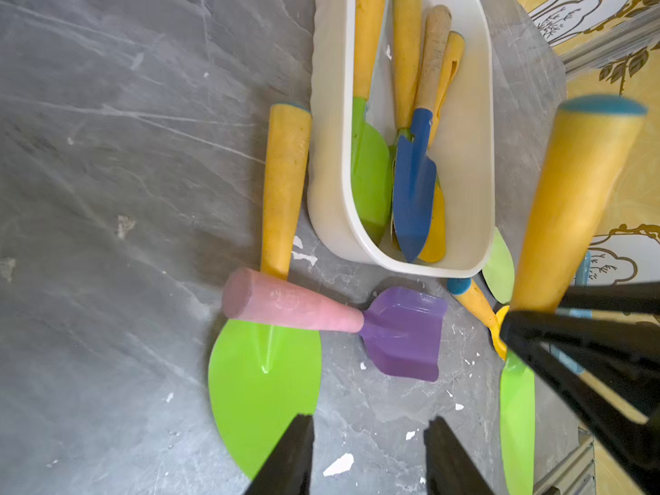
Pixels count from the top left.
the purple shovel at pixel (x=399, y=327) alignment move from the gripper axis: right: 3.2cm / down: 7.6cm
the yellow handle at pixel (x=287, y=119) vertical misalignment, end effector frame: up: 7.9cm
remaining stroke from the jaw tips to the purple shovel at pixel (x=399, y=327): 14.6cm
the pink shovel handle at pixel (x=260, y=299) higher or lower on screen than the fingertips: higher
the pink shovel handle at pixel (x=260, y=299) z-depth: 15.8cm
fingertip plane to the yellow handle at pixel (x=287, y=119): 12.8cm
